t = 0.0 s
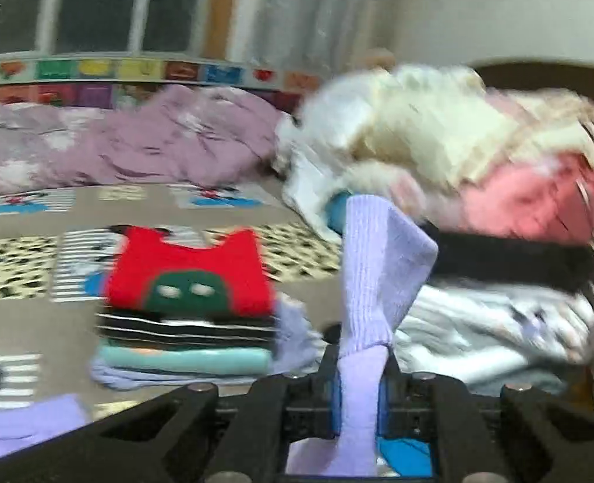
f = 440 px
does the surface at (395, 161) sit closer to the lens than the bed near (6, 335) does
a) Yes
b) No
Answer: b)
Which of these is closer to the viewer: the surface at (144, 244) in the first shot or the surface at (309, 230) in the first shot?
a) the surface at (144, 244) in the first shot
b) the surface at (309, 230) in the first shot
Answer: a)
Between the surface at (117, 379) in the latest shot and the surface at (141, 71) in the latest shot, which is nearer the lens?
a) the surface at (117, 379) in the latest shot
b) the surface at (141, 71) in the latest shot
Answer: a)
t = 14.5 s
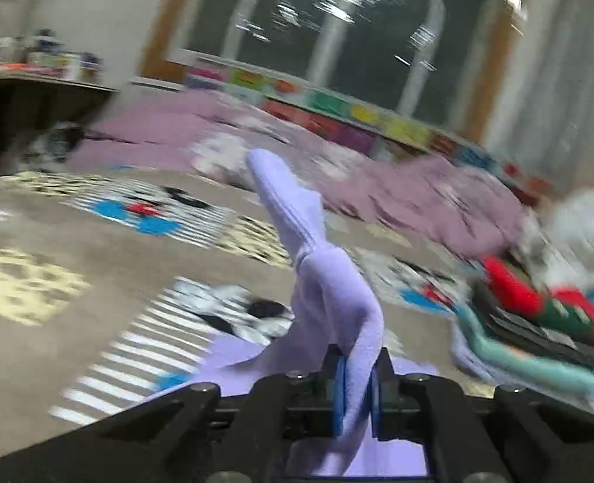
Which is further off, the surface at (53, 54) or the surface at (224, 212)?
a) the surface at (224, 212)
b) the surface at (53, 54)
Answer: b)
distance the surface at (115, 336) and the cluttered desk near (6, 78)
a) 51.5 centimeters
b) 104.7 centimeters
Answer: b)
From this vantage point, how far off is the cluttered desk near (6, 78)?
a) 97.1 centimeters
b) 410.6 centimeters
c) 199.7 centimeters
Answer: a)
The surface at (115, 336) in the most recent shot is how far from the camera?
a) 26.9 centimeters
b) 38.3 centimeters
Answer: b)
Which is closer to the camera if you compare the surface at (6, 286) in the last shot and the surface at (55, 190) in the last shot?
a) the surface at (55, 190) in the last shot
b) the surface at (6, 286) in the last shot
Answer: b)
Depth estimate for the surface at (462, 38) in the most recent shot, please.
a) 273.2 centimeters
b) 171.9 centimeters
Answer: b)
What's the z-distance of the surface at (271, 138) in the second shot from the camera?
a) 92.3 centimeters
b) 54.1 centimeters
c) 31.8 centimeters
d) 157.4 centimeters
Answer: d)
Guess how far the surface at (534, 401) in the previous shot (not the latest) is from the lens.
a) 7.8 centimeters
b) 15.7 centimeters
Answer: a)
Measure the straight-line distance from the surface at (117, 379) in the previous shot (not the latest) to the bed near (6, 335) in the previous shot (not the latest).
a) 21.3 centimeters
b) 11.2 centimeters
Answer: a)
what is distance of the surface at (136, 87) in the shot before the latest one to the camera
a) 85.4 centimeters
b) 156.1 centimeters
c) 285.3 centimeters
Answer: b)
